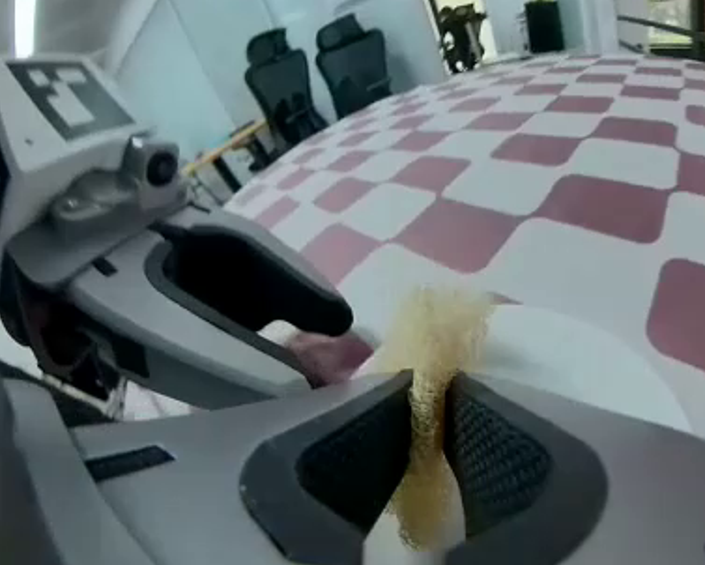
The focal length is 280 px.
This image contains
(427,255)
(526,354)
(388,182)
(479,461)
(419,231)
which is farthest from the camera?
(388,182)

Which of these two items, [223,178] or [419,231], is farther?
[223,178]

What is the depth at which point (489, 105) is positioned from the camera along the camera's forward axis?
344 mm

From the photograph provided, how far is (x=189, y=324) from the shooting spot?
9.9 centimetres

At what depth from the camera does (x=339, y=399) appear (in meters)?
0.09

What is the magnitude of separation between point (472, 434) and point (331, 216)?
260 millimetres

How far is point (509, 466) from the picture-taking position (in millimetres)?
64

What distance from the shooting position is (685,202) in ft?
0.32

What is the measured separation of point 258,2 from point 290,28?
0.35m

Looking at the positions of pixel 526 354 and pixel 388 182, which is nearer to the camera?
pixel 526 354

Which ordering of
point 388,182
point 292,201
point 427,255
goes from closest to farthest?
1. point 427,255
2. point 388,182
3. point 292,201

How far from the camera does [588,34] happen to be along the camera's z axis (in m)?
0.76

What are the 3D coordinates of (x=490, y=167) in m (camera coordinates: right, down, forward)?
(0.129, -0.109, 0.229)

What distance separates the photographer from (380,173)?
328mm

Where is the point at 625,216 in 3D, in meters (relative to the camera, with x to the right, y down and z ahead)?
(0.173, -0.037, 0.122)

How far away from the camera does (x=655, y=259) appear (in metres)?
0.10

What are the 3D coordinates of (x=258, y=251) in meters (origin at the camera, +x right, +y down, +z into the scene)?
(-0.051, -0.016, 0.156)

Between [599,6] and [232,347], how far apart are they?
6.202ft

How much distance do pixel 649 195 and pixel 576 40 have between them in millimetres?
2040

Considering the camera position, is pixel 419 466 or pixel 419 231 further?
pixel 419 231

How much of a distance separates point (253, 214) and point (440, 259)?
13.56 inches

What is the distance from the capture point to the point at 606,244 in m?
0.12
